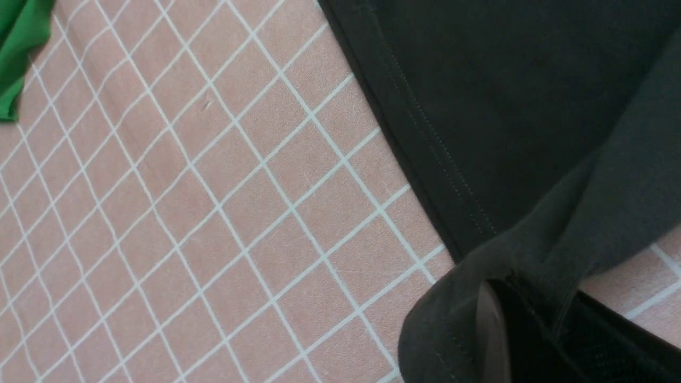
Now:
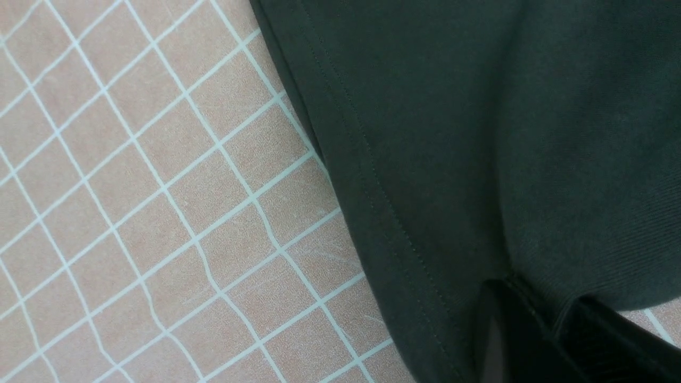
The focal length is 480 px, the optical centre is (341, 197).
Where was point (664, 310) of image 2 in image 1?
out of view
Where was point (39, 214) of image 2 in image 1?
[183, 371]
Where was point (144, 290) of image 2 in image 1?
out of view
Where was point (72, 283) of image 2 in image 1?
out of view
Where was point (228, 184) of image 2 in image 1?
[370, 353]
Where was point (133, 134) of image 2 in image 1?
[272, 295]
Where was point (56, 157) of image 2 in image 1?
[200, 315]
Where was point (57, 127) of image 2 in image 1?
[201, 287]
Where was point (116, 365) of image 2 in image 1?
out of view
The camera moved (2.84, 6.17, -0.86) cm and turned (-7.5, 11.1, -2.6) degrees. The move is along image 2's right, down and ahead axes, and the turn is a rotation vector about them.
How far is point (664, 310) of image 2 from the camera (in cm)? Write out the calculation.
Same point in image 1: out of view, so can't triangulate
Depth by eye: about 23.8 cm
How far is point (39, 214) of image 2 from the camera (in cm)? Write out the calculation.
Same point in image 1: (183, 371)
Lens distortion: small
Without the rotation = (183, 371) rotated by (7.5, -11.1, 2.6) degrees = (73, 305)
Parallax in y = 305 - 214 = 91 px
Pixels from centre = 305 - 197 = 108 px
Depth = (focal length * move down - pixels from centre * move ahead) / parallax = (480 * 6.17 - 108 * (-0.86)) / 91 = (2961.6 - (-92.88)) / 91 = 3054.48 / 91 = 33.6 cm
